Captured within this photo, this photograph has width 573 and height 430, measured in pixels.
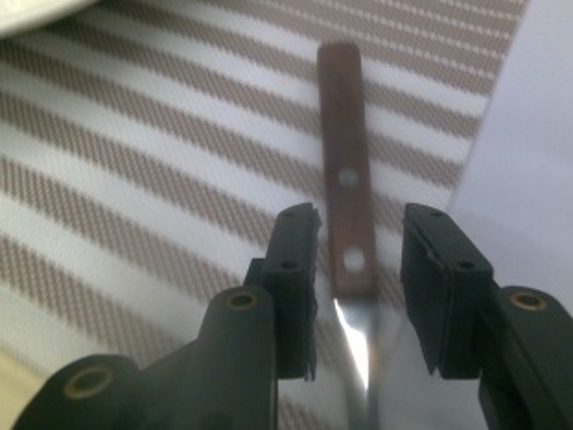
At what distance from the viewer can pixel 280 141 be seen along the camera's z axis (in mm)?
143

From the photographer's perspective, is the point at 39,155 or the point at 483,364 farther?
the point at 39,155

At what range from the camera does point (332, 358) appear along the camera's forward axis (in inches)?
4.23

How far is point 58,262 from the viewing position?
0.422 feet

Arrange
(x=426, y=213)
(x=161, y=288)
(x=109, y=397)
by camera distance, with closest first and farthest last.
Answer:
(x=109, y=397) < (x=426, y=213) < (x=161, y=288)

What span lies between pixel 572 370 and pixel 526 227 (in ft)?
0.260

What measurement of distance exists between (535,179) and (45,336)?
0.157 m

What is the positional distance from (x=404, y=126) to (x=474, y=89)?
1.32 inches

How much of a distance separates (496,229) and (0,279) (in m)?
0.152

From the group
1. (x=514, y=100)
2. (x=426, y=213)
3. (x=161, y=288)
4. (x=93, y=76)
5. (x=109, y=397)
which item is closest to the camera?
(x=109, y=397)

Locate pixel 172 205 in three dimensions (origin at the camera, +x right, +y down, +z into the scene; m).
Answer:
(-0.037, -0.003, 0.134)

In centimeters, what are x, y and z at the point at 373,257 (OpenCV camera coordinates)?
(2.3, 1.1, 10.4)

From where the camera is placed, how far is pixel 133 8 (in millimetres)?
184

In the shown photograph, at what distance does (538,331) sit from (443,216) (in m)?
0.035

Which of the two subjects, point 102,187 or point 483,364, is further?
point 102,187

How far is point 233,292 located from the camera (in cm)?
7.3

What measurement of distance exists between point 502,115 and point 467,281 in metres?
0.097

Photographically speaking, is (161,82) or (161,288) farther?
(161,82)

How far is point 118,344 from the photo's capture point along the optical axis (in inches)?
4.53

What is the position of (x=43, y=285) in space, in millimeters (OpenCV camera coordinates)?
(-72, 21, 126)

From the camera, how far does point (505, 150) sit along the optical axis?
13.2 cm

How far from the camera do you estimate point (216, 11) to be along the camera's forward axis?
178mm

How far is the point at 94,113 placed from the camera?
0.156 meters
